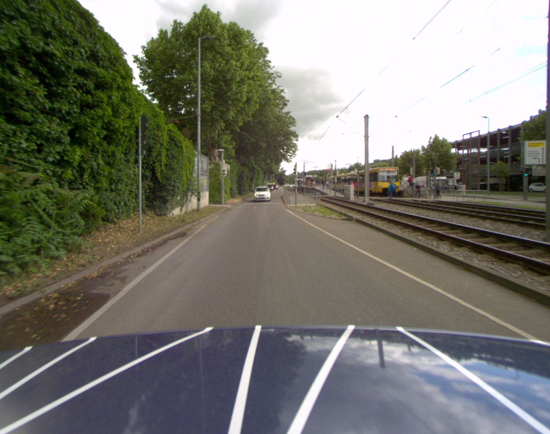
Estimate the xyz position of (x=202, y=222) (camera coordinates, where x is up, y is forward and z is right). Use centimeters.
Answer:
(-22, 1218, -332)

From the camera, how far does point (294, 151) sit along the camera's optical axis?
3643cm

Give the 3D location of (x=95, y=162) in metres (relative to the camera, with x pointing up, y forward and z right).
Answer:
(1.24, 5.92, -4.10)

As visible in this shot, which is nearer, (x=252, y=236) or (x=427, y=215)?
(x=252, y=236)

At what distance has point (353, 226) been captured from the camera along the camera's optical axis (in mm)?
10495

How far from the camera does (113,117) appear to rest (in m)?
5.74

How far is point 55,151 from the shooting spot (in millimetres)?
4717

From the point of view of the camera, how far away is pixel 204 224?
40.5 feet

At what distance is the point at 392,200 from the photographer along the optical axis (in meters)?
26.1

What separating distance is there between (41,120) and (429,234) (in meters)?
9.69

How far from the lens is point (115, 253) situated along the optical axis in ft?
20.6

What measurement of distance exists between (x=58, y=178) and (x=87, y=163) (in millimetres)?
777

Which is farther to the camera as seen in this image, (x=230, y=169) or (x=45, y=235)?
(x=230, y=169)

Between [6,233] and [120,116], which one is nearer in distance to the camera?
[6,233]

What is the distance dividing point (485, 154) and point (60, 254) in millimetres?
66553

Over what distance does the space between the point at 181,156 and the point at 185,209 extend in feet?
11.2

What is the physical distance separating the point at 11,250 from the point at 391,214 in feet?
47.7

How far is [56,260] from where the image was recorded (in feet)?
15.3

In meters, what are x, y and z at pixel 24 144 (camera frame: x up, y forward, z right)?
(1.16, 4.09, -4.05)

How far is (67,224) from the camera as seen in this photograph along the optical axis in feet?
16.8

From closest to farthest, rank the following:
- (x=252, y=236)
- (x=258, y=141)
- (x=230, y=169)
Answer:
(x=252, y=236), (x=230, y=169), (x=258, y=141)

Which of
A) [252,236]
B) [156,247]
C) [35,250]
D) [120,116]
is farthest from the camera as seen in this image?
[252,236]

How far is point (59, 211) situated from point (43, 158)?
1028 millimetres
